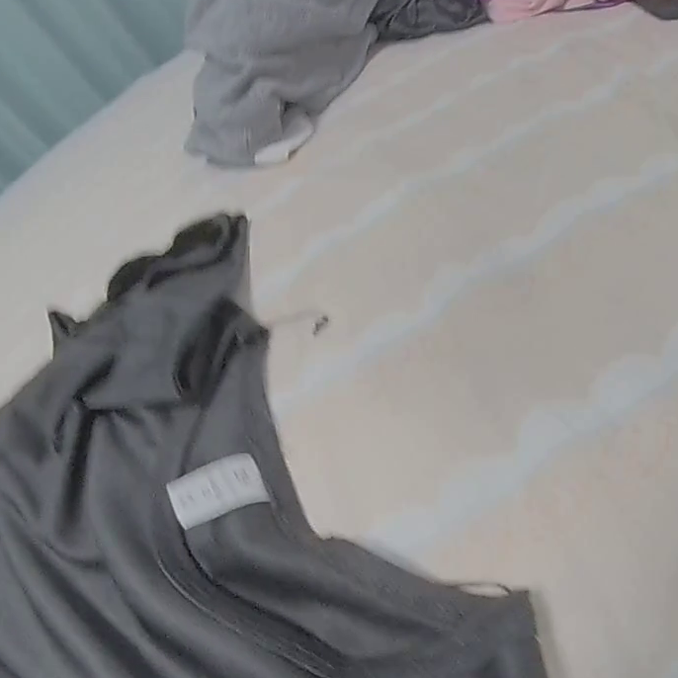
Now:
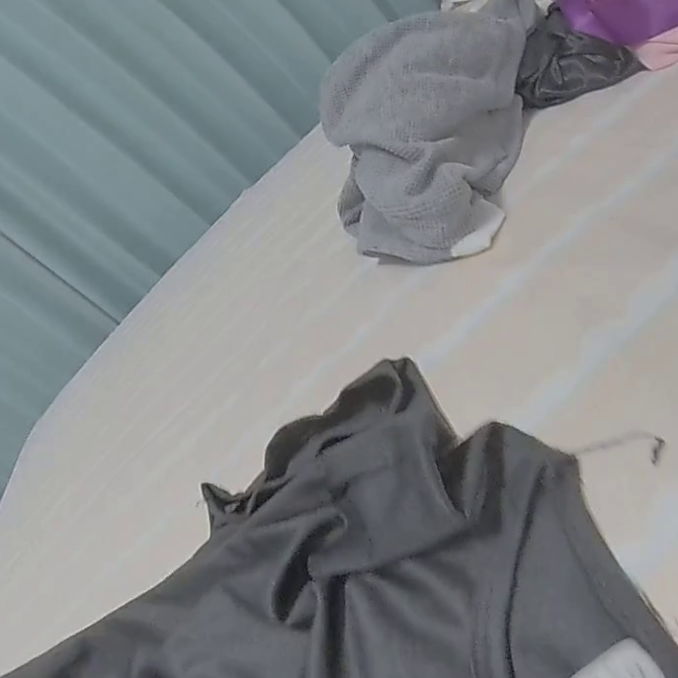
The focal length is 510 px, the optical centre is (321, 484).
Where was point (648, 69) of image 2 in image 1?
[492, 22]
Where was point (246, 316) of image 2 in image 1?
[98, 199]
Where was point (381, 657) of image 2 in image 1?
[105, 470]
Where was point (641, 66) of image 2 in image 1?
[487, 18]
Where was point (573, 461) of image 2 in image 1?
[266, 331]
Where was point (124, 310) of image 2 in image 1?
[7, 182]
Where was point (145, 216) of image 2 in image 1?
[43, 88]
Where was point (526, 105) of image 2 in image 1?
[378, 37]
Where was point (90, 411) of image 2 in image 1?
out of view
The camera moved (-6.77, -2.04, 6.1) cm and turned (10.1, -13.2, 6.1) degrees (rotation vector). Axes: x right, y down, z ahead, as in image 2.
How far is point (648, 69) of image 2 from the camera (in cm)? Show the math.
In image 1: (492, 22)
Lens distortion: too large to triangulate
Estimated depth ≈ 26.4 cm
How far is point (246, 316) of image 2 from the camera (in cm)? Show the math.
In image 1: (98, 199)
Lens distortion: too large to triangulate
Estimated depth ≈ 50.7 cm
